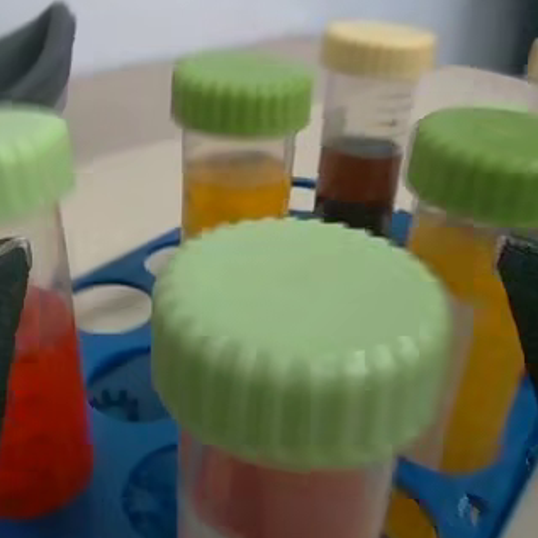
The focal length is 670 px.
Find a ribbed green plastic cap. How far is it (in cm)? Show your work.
Position in the image: (301, 331)
Endpoints: (154, 339), (449, 350)
Span in the image = √((449 − 154)² + (350 − 339)²) = 295 px
True span ≈ 3.3 cm
Distance from the camera = focal length × true span ÷ span in the image = 670 × 3.3 ÷ 295 = 7.5 cm
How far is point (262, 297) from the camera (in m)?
0.081
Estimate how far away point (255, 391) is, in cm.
7.0
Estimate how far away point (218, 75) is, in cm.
17.5
